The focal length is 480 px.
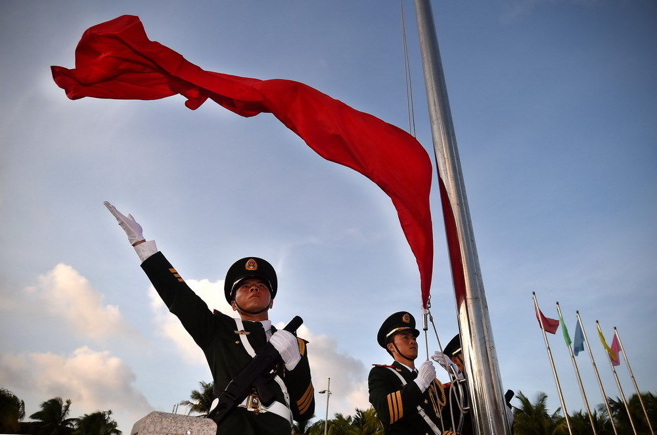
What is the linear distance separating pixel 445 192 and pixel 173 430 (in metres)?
2.85

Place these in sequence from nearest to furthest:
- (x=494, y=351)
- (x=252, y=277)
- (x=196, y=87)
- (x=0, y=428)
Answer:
1. (x=494, y=351)
2. (x=252, y=277)
3. (x=196, y=87)
4. (x=0, y=428)

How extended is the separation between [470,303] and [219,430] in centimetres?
197

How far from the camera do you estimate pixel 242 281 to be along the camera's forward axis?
171 inches

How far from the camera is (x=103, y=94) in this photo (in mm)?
5254

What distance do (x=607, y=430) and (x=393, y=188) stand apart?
33.7 m

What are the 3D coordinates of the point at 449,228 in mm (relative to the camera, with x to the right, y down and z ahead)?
(994, 89, 3930)

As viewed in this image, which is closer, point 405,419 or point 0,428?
point 405,419

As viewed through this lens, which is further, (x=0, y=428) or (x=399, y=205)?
(x=0, y=428)

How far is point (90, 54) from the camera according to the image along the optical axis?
202 inches

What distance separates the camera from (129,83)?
5.29 m

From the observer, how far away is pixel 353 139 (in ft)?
15.8

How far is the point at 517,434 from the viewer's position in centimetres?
3116

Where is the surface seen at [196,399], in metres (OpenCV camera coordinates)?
(-9.39, 12.89, 33.81)

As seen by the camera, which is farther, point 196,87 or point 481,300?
point 196,87

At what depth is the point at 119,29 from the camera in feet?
16.3

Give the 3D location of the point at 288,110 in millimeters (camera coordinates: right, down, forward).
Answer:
(-426, -1125, 5023)

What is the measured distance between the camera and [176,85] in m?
5.28

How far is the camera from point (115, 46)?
5.03 metres

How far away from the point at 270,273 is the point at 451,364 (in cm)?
208

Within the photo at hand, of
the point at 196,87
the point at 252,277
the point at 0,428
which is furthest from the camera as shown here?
the point at 0,428

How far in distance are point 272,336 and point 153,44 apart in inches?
135

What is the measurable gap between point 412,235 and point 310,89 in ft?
6.58
